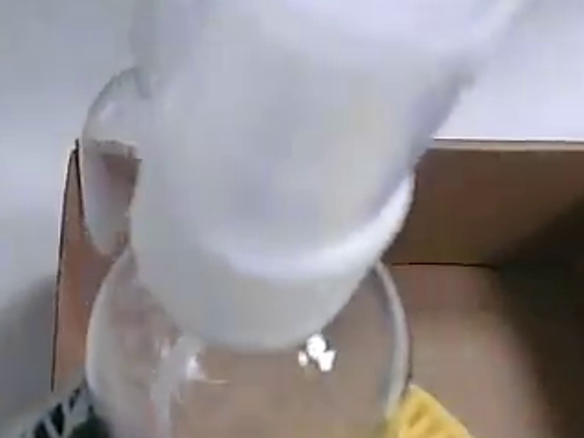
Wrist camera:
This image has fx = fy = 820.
Could you estimate how much farther the spot at (x=431, y=194) is from the camera than the spot at (x=261, y=334)? (Unit: mm) Number only.
Answer: 165
Is it the spot at (x=531, y=382) or the spot at (x=393, y=86) that's closer to the camera?
Answer: spot at (x=393, y=86)
Kindly provide the distance between the spot at (x=41, y=225) and the spot at (x=431, y=194). (Unit: mm) Number only.
Answer: 128
the depth at the spot at (x=292, y=99)? (Unit: mm) Number only.
Answer: 63
Estimate the distance between the camera and the spot at (x=4, y=172). (Unit: mm) Number only.
Answer: 287
what is distance of the spot at (x=41, y=225) to the camera
(Unit: mm) Number only.
Answer: 273
